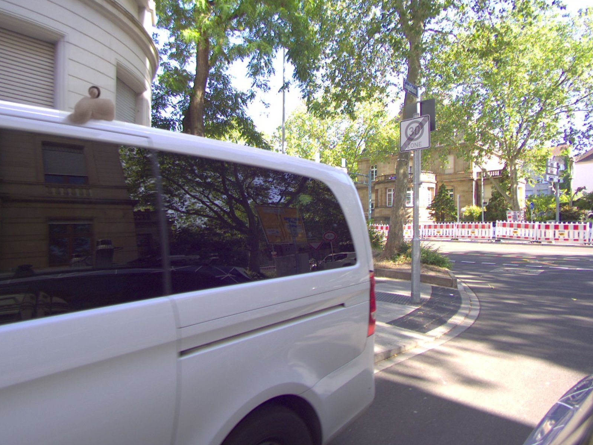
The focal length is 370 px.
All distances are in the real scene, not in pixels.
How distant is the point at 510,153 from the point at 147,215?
38.2m

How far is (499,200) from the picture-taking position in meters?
39.2

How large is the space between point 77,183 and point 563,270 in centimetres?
1306

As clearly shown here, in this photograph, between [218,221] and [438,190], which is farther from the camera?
[438,190]

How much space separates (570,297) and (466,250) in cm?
1039

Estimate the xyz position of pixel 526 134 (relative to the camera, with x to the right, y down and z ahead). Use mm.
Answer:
(21354, -7883, 36018)

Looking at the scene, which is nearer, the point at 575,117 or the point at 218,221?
the point at 218,221

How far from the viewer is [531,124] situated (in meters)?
29.8

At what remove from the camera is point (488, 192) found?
45769 mm

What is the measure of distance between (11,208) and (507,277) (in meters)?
11.3

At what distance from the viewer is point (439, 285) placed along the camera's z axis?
28.9 feet

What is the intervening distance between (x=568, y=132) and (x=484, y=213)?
38.5 feet

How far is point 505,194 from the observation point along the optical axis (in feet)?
129

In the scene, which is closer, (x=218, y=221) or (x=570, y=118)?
(x=218, y=221)

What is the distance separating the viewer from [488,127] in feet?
113

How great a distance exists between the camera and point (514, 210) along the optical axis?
3414 centimetres

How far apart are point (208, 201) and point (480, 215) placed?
46169 mm

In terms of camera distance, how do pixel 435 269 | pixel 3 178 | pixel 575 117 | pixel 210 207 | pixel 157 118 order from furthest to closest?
pixel 575 117 → pixel 435 269 → pixel 210 207 → pixel 157 118 → pixel 3 178

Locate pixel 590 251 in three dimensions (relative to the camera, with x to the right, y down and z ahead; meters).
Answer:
(12.37, 1.18, 16.55)

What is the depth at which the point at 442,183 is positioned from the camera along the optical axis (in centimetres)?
4292

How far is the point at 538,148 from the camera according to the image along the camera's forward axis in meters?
37.6

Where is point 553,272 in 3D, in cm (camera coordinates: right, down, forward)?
(712, 134, 1083)

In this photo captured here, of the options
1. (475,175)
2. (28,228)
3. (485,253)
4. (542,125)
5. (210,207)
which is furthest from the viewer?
(475,175)
